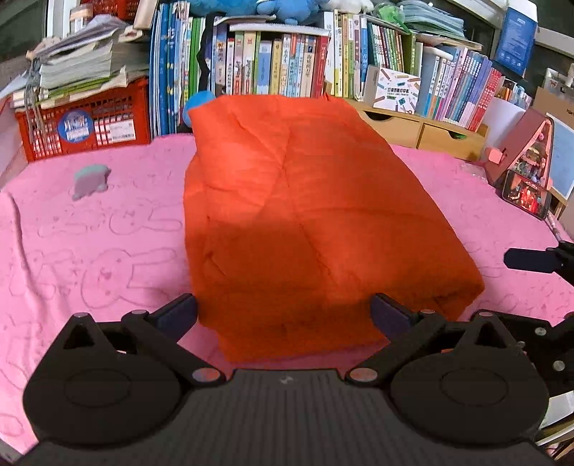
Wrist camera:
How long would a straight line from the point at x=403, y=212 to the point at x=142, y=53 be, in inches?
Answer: 21.6 inches.
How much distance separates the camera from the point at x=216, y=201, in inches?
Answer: 7.1 inches.
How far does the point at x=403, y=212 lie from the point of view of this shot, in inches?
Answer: 6.7 inches.
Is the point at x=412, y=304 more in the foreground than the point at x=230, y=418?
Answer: No.
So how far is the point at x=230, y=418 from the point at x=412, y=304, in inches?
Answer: 5.5 inches.
